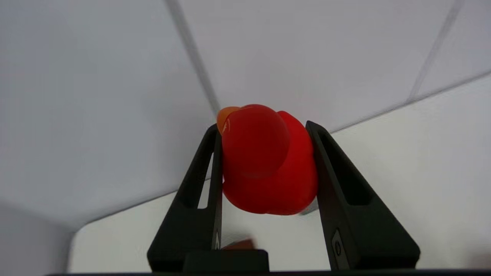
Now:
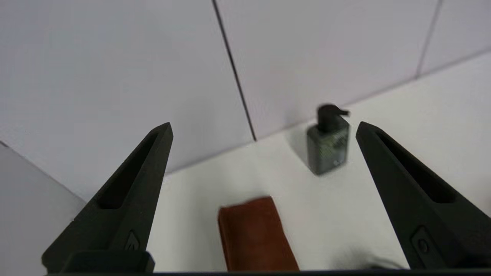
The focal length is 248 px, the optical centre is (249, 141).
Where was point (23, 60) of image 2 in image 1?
out of view
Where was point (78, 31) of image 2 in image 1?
[40, 88]
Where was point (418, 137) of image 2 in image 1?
[406, 176]
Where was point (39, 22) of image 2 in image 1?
out of view
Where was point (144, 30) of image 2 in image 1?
[117, 82]
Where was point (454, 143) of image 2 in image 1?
[441, 186]
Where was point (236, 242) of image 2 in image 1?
out of view
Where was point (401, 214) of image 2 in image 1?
on the gripper
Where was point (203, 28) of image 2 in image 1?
[184, 76]
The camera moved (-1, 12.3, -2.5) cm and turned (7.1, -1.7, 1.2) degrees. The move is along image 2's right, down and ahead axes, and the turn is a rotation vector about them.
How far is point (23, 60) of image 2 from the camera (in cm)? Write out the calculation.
Match in image 1: out of view, so can't triangulate
Estimated depth ≈ 32.5 cm
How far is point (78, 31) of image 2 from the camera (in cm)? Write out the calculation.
Match in image 1: (40, 88)
Lens distortion: small
Without the rotation = (40, 88) rotated by (-7.1, 1.7, -1.2) degrees = (55, 124)
Parallax in y = 124 - 31 = 93 px
Pixels from centre = 124 - 141 = -17 px
Depth = (focal length · move down - pixels from centre · move ahead) / parallax = (248 · 12.3 - (-17) · (-2.5)) / 93 = (3050.4 - 42.5) / 93 = 3007.9 / 93 = 32.3 cm
